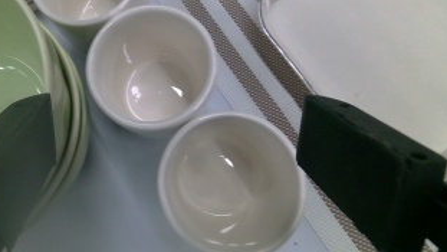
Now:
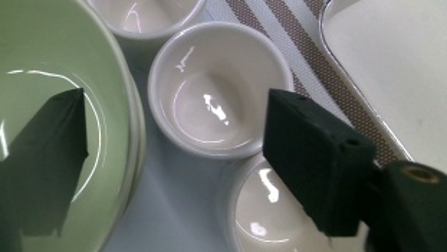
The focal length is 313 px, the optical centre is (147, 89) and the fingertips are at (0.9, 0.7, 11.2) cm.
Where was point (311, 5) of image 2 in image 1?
out of view
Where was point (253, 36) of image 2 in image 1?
[179, 15]
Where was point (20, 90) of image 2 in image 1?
out of view
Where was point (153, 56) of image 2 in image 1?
[90, 41]
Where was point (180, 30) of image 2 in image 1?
[115, 16]
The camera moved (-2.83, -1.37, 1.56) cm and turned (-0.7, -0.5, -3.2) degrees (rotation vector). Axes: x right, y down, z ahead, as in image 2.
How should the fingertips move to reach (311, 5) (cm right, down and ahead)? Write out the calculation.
Match in image 1: out of view, so can't triangulate
Estimated depth ~ 21.2 cm
Right of the camera = (x - centre x) * depth / focal length = (311 - 147) * 21.2 / 313 = 11.1 cm
Down from the camera = (y - centre y) * depth / focal length = (5 - 89) * 21.2 / 313 = -5.7 cm
Offset = (right, down, depth) - fingertips = (11.1, -5.7, 21.2) - (0.9, 0.7, 11.2) = (10.2, -6.4, 10.0) cm
If I closed now, would that point be between the fingertips? no
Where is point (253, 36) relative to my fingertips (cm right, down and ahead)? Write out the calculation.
Match in image 1: (179, 15)
Lens distortion: small
Without the rotation = (179, 15) rotated by (0.7, 0.5, 3.2) degrees = (186, 13)
Parallax in x = 186 - 253 = -67 px
Pixels from centre = 186 - 147 = 39 px
Depth = (focal length * move right - pixels from centre * move ahead) / parallax = (313 * (-2.83) - 39 * 1.56) / (-67) = (-885.79 - 60.84) / (-67) = -946.63 / (-67) = 14.1 cm
Right of the camera = (x - centre x) * depth / focal length = (253 - 147) * 14.1 / 313 = 4.8 cm
Down from the camera = (y - centre y) * depth / focal length = (36 - 89) * 14.1 / 313 = -2.4 cm
Offset = (right, down, depth) - fingertips = (4.8, -2.4, 14.1) - (0.9, 0.7, 11.2) = (3.9, -3.1, 2.9) cm
If I closed now, would that point be between the fingertips? no
